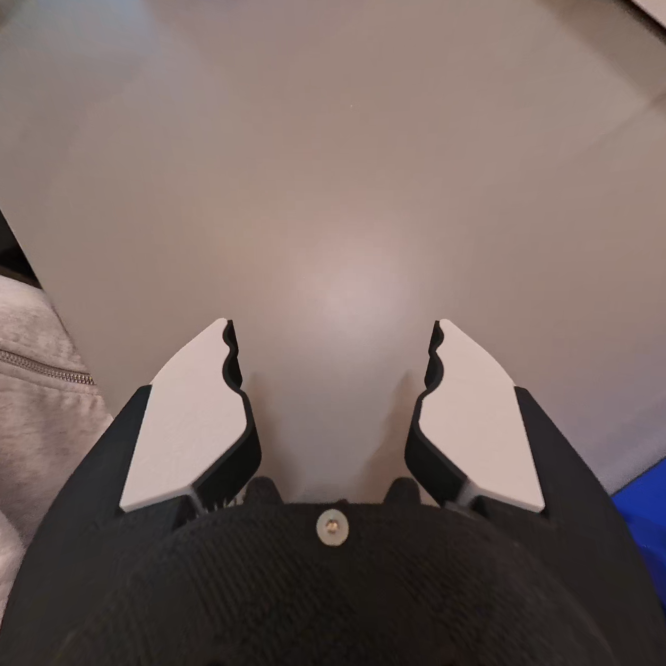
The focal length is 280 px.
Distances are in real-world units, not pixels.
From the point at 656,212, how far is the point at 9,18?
60.6 centimetres

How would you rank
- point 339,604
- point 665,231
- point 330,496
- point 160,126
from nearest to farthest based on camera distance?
point 339,604 < point 330,496 < point 665,231 < point 160,126

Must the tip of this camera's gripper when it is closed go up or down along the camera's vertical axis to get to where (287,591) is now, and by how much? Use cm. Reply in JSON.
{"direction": "down", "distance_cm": 4.7}

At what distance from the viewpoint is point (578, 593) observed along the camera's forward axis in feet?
0.150

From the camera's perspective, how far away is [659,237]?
206mm

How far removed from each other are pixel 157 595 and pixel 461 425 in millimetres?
70

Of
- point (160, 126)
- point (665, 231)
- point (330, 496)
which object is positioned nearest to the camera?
point (330, 496)

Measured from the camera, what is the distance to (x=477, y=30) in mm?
252

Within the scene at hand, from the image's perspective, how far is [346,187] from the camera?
0.739 ft

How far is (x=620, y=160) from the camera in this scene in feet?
0.721

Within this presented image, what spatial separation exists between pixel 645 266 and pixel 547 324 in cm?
8.6

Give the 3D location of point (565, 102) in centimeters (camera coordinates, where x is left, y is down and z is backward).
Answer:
(-19.4, -19.2, -23.3)

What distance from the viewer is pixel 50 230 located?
226 mm

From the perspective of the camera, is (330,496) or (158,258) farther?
(158,258)

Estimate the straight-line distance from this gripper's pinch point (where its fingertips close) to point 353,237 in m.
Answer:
0.099

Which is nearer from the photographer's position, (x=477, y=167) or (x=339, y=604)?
(x=339, y=604)

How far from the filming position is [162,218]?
22.5 cm

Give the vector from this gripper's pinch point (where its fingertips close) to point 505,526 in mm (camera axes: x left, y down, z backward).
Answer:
(-33, 45, 91)

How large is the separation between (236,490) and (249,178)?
0.768 feet

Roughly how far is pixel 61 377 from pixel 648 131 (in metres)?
0.485

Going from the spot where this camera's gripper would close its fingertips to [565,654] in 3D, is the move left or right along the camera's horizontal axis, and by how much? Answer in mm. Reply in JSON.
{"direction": "right", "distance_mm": 31}

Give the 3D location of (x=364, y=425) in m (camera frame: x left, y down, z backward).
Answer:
(-0.021, 0.062, -0.188)

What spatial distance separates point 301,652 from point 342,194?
0.794 feet

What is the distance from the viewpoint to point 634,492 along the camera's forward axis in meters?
0.164

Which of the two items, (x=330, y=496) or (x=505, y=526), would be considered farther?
(x=330, y=496)

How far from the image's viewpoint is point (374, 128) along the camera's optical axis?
23.5 centimetres

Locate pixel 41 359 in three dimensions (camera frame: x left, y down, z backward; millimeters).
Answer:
(199, 18, -191)
